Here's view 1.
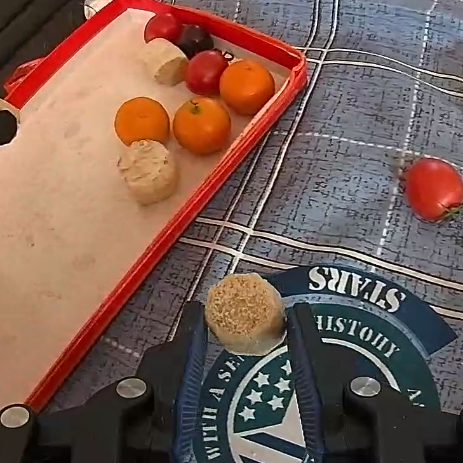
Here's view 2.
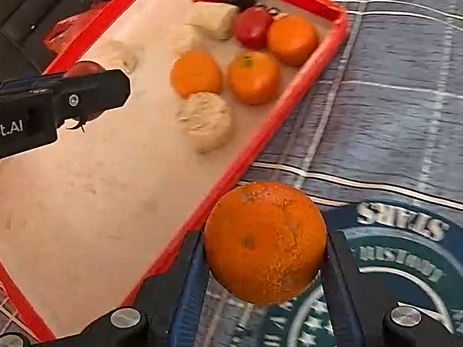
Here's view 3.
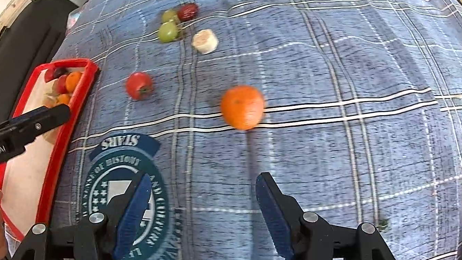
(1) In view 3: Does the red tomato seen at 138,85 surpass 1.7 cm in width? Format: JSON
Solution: {"result": true}
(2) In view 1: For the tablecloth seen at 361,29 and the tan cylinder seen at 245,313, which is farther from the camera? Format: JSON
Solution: {"result": "tablecloth"}
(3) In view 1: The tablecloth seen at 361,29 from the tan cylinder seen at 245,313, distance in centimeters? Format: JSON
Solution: {"result_cm": 25.3}
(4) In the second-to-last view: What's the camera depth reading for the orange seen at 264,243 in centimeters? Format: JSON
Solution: {"result_cm": 10.3}
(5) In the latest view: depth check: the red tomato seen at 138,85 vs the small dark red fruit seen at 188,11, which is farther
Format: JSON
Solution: {"result": "small dark red fruit"}
